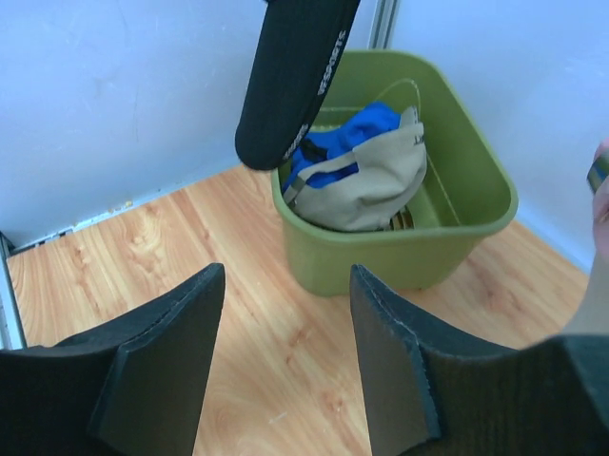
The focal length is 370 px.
Need to know if pixel (225, 151) is further from the camera than pixel (398, 183). Reply YES or NO.
Answer: YES.
Please tell me the depth of pixel (250, 430) as seen from the camera.
Answer: Roughly 404 millimetres.
In three-dimensional space, how far apart are pixel (26, 28) and pixel (225, 151)?
Answer: Roughly 346 millimetres.
